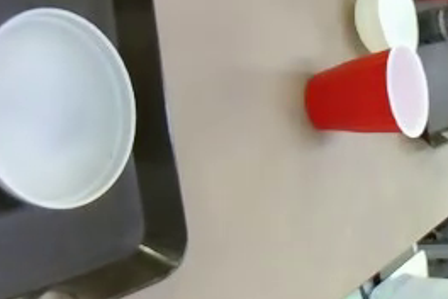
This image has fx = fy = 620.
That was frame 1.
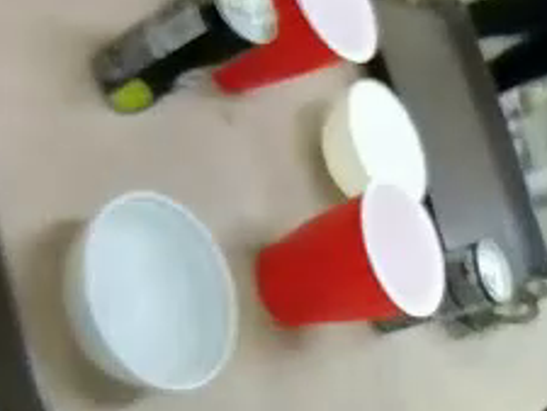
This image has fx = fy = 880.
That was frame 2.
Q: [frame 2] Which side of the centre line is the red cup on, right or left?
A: right
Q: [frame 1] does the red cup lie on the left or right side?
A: right
